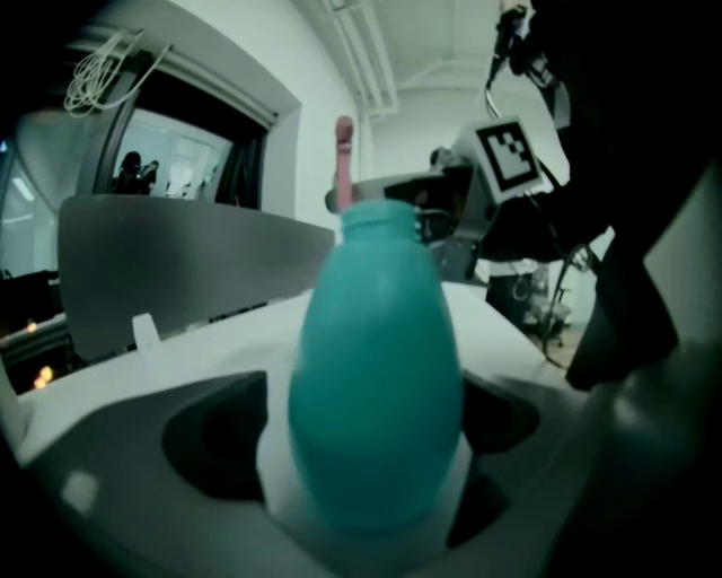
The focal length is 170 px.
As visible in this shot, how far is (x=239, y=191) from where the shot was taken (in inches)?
30.20

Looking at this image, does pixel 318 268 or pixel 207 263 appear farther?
pixel 318 268

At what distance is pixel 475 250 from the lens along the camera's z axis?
0.15 metres

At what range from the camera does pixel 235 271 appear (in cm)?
32.9

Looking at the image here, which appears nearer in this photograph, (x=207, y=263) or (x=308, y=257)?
(x=207, y=263)

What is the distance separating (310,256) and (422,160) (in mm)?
1972

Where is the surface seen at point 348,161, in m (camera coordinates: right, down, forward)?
(-0.011, -0.098, 0.111)

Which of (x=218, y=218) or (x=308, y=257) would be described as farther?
(x=308, y=257)

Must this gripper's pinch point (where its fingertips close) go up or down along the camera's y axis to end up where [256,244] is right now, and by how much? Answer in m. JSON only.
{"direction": "up", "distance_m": 0.168}

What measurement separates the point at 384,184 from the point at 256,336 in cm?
28.6

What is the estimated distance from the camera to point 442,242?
0.15 meters

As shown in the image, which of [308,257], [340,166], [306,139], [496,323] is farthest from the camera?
[306,139]

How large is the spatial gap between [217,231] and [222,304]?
0.503 feet

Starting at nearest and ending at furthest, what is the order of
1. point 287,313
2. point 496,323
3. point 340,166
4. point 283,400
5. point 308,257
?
point 340,166 → point 283,400 → point 496,323 → point 287,313 → point 308,257

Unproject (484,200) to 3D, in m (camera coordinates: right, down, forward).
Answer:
(0.091, -0.068, 0.103)

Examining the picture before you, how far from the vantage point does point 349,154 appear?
0.11 metres

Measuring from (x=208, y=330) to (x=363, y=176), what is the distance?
1.93m

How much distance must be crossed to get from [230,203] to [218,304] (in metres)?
0.84

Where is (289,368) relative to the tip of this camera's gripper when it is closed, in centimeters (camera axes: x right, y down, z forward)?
(-9.5, 4.0, 7.2)

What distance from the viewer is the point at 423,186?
4.65 inches

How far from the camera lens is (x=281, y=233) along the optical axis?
17.59 inches

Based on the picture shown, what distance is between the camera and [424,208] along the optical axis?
0.13 m

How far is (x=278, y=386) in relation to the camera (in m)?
0.15

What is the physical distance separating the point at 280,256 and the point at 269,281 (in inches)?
3.18

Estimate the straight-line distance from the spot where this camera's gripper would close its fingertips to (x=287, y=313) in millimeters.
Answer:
320

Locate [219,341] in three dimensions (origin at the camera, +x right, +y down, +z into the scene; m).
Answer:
(-0.235, 0.084, 0.223)

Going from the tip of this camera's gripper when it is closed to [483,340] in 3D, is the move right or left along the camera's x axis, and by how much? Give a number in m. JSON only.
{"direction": "right", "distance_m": 0.186}
